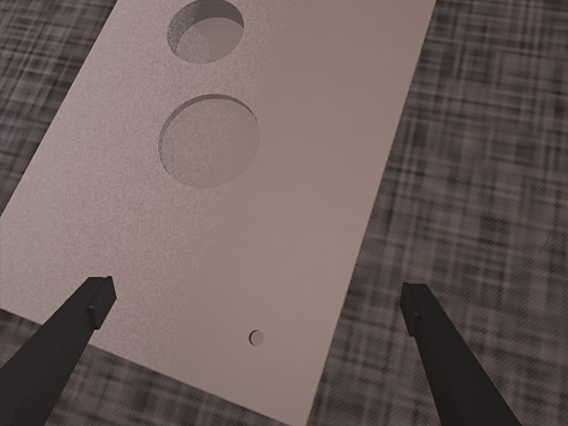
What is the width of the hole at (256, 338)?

0.2 in

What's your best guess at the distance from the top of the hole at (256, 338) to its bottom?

0.2 in

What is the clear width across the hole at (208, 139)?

1.7 in

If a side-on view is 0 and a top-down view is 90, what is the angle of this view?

72°

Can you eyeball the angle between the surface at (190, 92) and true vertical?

90°

